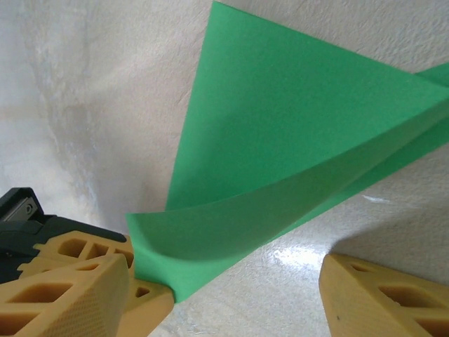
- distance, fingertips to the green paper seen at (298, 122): 53 millimeters
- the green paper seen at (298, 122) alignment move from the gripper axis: right: 22 millimeters and up: 46 millimeters
